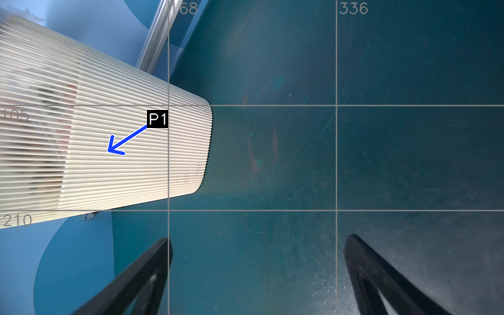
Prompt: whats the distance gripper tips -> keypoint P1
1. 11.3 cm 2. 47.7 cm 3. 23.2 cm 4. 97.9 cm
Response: 3.

